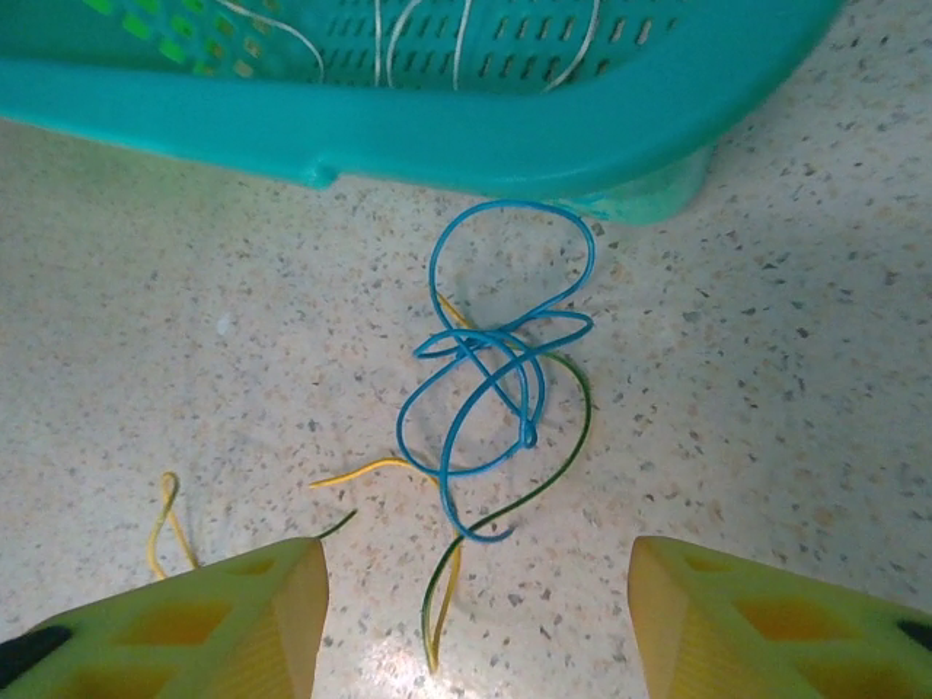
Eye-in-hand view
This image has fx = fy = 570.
remaining fingertip advance to the teal basket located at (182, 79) (mm)? Just the number.
Answer:
53
Can you see if the teal basket is left of the fingertips?
Answer:
Yep.
Tell me whether the teal basket is above or below the gripper axis in the wrist view, and how far. Measure in mm. Just the number. Positive means up.
Answer:
+72
